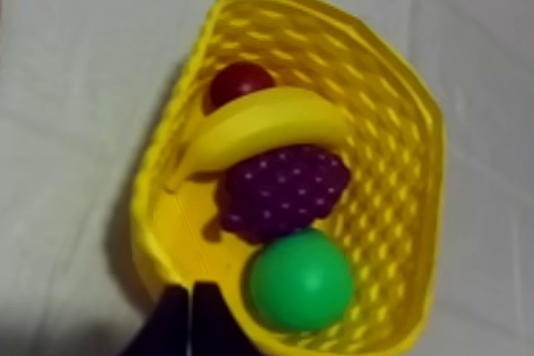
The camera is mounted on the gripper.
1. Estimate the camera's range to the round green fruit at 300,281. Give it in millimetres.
approx. 300 millimetres
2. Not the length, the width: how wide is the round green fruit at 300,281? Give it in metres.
approx. 0.070 metres
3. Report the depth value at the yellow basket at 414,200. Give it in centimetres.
approx. 31.8 centimetres
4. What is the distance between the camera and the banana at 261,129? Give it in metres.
approx. 0.315 metres
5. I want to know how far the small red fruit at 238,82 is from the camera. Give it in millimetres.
approx. 343 millimetres
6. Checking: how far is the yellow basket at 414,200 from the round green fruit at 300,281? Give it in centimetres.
approx. 9.5 centimetres
